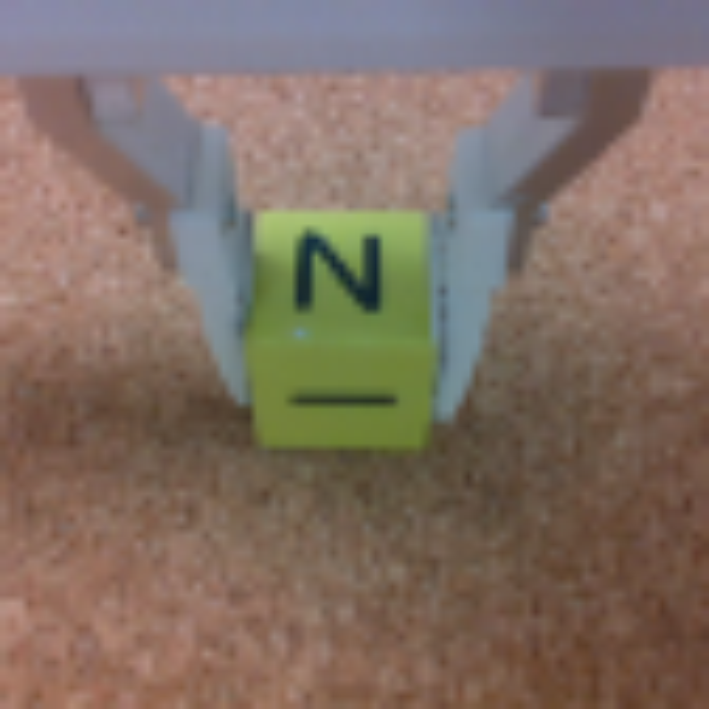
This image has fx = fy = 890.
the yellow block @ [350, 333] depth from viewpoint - 166 mm
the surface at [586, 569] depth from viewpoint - 172 mm
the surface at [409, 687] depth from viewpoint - 157 mm
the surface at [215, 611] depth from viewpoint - 165 mm
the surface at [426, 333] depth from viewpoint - 166 mm
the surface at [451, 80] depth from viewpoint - 270 mm
